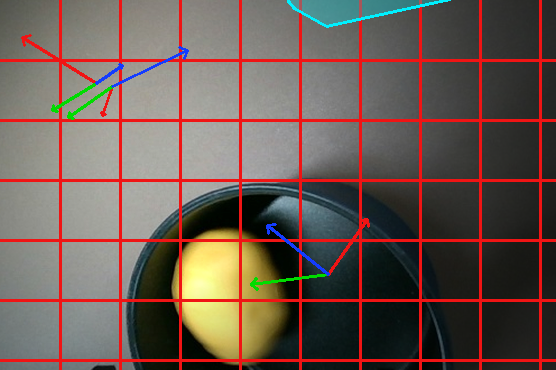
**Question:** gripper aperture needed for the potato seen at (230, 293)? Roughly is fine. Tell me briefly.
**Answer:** The physical width of the potato seen at (230, 293) comes out to 62 mm.

